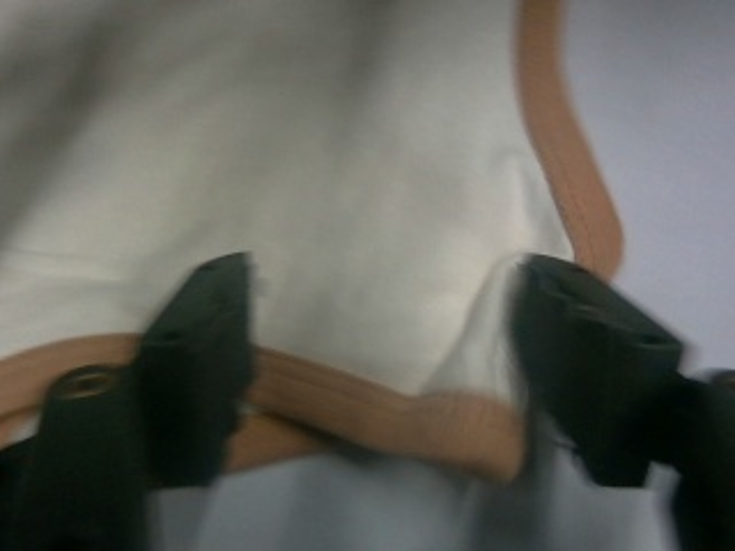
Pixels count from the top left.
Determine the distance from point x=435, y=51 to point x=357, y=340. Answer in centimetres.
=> 8.4 cm
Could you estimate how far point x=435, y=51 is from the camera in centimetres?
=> 13.9 cm
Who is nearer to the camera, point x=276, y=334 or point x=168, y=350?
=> point x=168, y=350
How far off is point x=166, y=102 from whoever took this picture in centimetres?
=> 14.2 cm
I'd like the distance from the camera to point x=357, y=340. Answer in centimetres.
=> 11.0 cm
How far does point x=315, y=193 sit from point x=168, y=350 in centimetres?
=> 6.7 cm
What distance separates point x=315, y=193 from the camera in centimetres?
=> 12.5 cm
